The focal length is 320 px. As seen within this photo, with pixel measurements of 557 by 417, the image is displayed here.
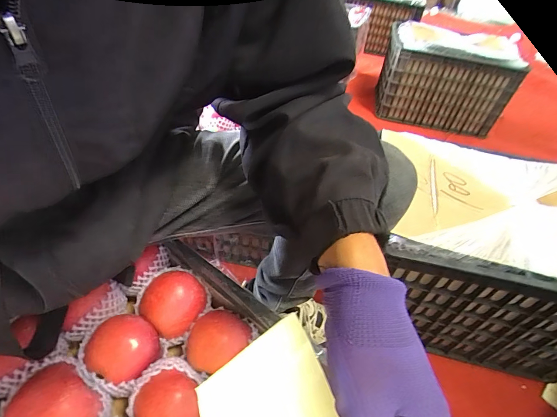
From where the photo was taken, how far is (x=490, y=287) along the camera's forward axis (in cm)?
51.4

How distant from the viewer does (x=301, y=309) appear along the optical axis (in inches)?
24.24

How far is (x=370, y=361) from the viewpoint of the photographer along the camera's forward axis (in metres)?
0.18

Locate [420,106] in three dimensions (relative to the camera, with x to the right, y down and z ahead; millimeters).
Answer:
(560, -400, 1264)

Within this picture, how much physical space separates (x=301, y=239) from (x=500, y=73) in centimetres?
120.9

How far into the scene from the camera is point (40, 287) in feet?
0.93

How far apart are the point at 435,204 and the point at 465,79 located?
2.748 ft

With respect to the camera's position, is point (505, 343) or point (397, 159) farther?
point (505, 343)

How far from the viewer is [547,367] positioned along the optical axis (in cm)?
65.4

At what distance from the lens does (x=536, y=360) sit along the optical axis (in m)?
0.65

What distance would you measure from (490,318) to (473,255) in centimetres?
15.7

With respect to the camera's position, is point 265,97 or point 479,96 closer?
point 265,97

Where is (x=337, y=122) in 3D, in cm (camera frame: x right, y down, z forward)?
(5.2, -7.6, 28.3)

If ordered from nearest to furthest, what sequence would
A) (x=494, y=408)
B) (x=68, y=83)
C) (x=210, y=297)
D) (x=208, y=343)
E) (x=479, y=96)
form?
(x=68, y=83) → (x=208, y=343) → (x=210, y=297) → (x=494, y=408) → (x=479, y=96)

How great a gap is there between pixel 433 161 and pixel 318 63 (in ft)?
1.59

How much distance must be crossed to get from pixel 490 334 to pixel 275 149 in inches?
24.28

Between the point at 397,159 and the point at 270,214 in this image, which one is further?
the point at 397,159

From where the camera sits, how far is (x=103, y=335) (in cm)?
39.3

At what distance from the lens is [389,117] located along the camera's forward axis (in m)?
1.33

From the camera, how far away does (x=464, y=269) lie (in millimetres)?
511

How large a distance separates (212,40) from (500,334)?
2.353 feet

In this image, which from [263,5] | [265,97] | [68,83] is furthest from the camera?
[265,97]

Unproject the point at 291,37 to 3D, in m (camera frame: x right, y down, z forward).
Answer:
(0.011, -0.143, 0.267)
